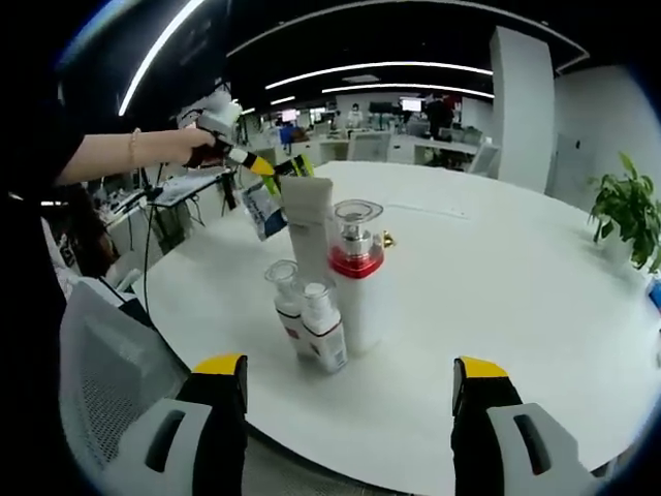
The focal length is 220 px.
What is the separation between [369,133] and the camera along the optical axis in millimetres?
1668

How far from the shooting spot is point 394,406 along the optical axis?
179 millimetres

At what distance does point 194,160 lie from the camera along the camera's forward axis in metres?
0.29

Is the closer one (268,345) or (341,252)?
(341,252)

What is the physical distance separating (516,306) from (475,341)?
0.11 meters

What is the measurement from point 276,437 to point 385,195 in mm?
653

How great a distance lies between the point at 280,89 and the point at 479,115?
511.3 centimetres

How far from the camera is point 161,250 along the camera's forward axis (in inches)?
53.57

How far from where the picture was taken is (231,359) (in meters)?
0.09

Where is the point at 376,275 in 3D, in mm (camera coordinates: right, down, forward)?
(26, 14, 175)

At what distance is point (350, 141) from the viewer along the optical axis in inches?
64.71

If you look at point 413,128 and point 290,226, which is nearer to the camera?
point 290,226

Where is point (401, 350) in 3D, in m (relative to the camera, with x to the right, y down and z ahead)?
(0.068, 0.110, 0.235)

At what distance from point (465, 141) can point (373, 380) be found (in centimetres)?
392.6

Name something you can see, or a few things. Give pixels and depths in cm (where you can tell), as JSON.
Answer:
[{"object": "flat packet", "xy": [262, 210], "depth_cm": 37.5}, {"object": "white round table", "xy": [496, 310], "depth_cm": 26.1}, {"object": "grey mesh chair", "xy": [103, 393]}, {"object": "tall white tube", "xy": [310, 233], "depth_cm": 18.6}]

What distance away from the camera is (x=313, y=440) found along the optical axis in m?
0.15

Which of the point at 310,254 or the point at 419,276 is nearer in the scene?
the point at 310,254

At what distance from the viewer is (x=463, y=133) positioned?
2.83 meters
